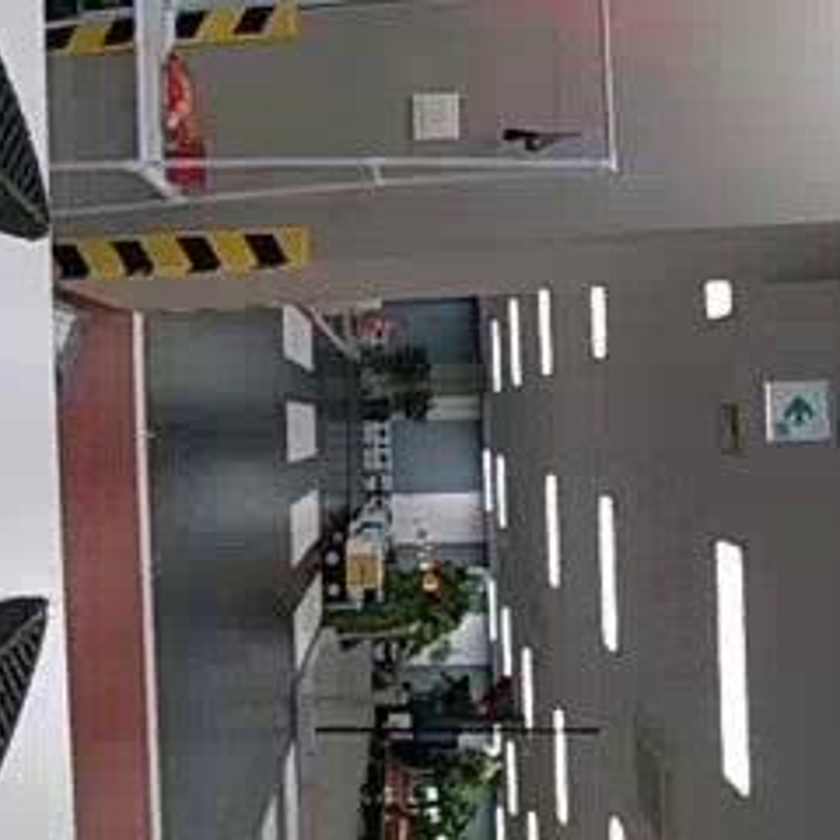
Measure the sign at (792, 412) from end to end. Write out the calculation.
Real size ≈ 22.7 cm
Endpoints: (769, 414), (832, 410)
Apparent size = sqrt((832 - 769)^2 + (414 - 410)^2) = 63 px
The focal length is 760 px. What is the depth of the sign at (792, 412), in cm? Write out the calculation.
Depth = focal length * real size / apparent size = 760 * 22.7 / 63 = 273.8 cm
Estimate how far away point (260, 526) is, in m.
5.37
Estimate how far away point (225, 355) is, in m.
4.57
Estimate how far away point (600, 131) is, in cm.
198.7
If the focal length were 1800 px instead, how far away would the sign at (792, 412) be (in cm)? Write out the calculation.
Depth = focal length * real size / apparent size = 1800 * 22.7 / 63 = 648.6 cm
